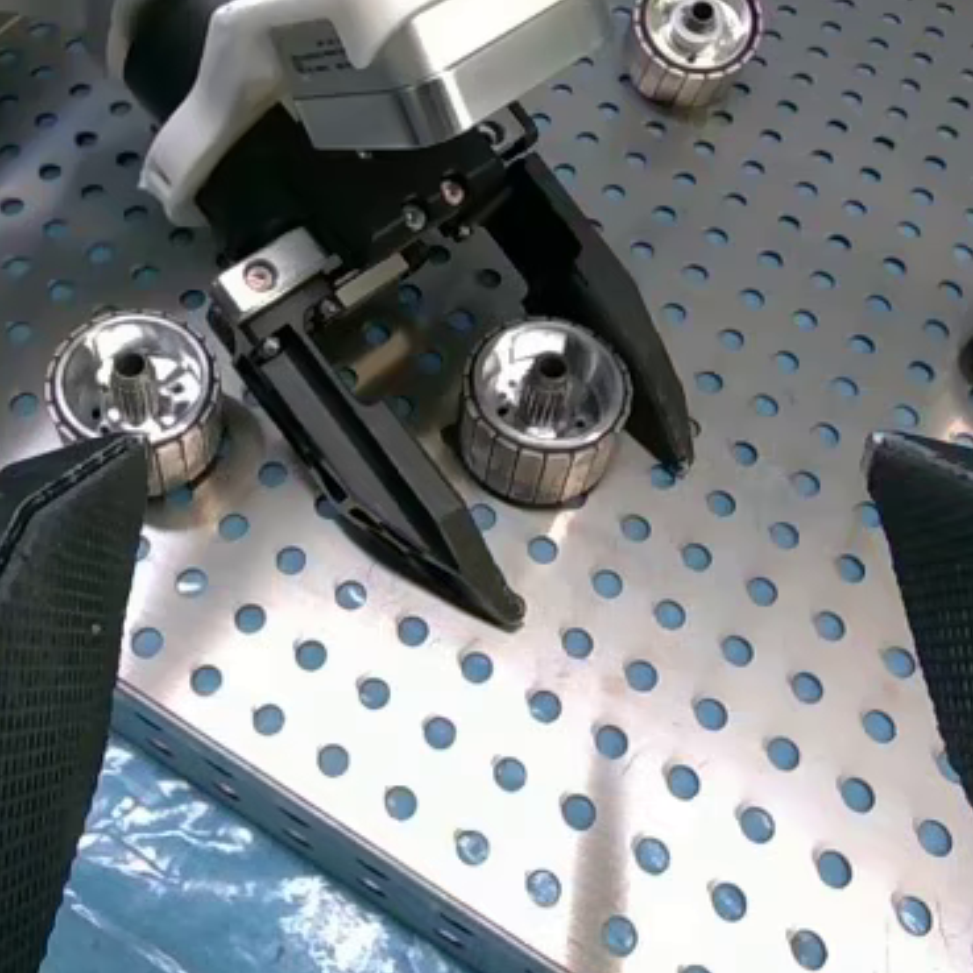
Would a ruler show the silver roller at (547, 391) as wider than 1 centimeter?
Answer:
Yes.
Can you tell how far the silver roller at (547, 391) is from the camera in cm? No need to be exact. Answer in a sentence.
Answer:
It's roughly 22 centimeters from the lens.
